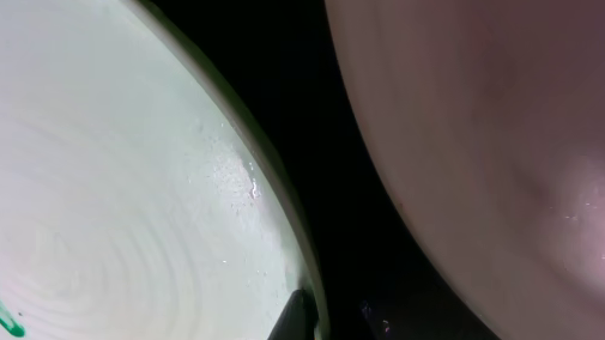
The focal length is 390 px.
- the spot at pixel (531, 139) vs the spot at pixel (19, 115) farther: The spot at pixel (19, 115).
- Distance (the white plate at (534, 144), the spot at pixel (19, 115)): 4.5 inches.
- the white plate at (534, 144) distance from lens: 2.8 inches.
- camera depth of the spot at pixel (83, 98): 3.5 inches.
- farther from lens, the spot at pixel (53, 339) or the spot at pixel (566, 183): The spot at pixel (53, 339).
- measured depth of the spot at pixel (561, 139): 2.7 inches.
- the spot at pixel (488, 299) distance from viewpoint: 3.4 inches.
